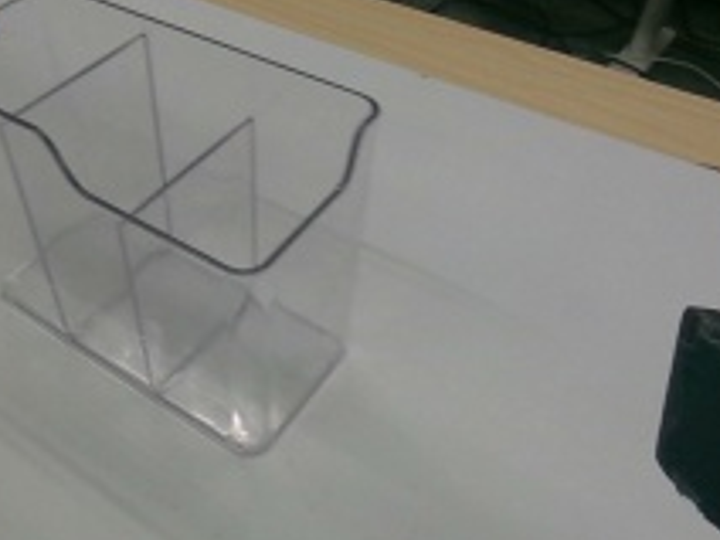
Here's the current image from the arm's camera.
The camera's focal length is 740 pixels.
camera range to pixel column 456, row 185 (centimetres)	33.3
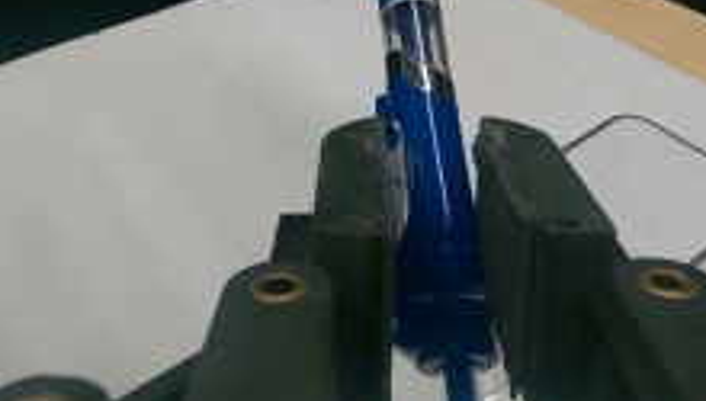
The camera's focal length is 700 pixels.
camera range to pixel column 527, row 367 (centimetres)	7.8
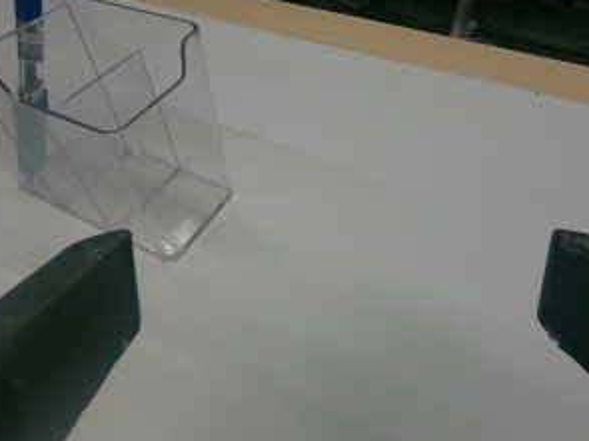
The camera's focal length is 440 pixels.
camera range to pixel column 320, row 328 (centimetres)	20.0
